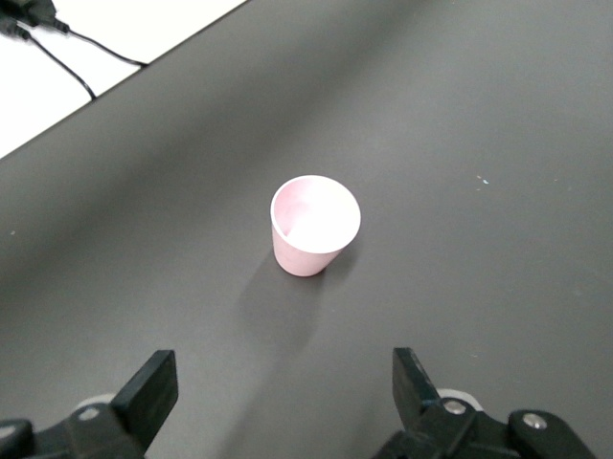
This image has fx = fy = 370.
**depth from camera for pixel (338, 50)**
Around 54.8 centimeters.

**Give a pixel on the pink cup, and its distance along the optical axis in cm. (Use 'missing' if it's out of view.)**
(315, 227), 37.1 centimeters

